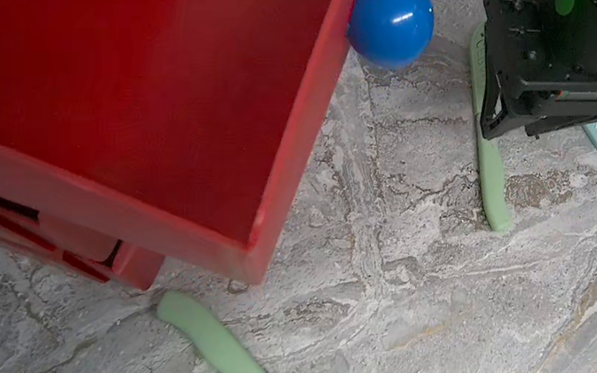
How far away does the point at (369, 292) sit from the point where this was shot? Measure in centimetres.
32.5 cm or so.
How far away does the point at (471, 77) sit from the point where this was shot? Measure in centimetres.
38.1 cm or so.
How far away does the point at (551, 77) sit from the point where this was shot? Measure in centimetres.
25.5 cm or so.
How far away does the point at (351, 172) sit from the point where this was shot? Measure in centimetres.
35.1 cm or so.
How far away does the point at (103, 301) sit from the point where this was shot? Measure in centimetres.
32.1 cm or so.
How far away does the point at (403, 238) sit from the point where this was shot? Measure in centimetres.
33.7 cm or so.
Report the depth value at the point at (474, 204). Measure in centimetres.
Looks like 34.7 cm.
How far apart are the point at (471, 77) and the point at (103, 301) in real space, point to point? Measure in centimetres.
I get 29.1 cm.
